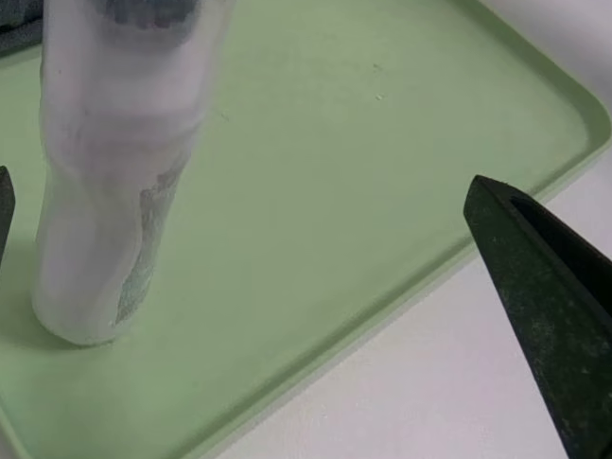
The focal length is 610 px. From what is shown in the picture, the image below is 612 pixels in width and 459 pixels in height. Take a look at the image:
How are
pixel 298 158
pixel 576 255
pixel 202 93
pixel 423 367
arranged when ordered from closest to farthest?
pixel 576 255 → pixel 202 93 → pixel 423 367 → pixel 298 158

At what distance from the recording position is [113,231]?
15.7cm

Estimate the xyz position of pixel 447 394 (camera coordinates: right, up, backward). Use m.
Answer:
(0.056, -0.066, -0.264)

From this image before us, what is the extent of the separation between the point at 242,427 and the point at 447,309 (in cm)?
11.3

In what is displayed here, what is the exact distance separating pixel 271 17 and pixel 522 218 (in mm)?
279

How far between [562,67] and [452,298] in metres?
0.201

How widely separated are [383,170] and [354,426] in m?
0.134

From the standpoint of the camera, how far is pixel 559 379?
0.103 m

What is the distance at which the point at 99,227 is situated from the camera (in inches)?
6.10

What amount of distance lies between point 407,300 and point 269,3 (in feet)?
0.660

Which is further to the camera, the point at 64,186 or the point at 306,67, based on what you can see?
the point at 306,67

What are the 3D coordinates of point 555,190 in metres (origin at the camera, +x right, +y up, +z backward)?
(0.131, 0.021, -0.355)

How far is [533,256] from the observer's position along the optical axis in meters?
0.109

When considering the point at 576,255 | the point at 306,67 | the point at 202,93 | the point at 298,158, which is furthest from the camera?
the point at 306,67

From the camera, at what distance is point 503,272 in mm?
120

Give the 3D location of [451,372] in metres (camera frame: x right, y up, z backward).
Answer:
(0.058, -0.059, -0.270)

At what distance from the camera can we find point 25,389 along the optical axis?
0.643 feet

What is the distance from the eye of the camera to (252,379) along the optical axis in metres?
0.232

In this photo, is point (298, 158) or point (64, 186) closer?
point (64, 186)

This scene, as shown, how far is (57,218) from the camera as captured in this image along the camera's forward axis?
0.161 m

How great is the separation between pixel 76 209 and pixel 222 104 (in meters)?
0.166

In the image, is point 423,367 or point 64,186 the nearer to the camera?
point 64,186

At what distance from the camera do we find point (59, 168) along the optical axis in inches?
5.59
